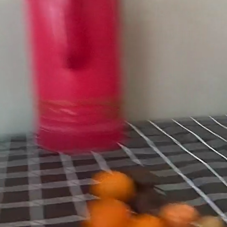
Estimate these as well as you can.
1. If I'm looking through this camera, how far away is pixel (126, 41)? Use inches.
23.0 in
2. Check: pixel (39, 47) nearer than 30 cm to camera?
Nope
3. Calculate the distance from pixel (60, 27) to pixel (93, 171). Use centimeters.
18.8 cm
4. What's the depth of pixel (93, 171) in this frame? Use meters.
0.387 m
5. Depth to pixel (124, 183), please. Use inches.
11.9 in
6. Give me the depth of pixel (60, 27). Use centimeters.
39.0 cm
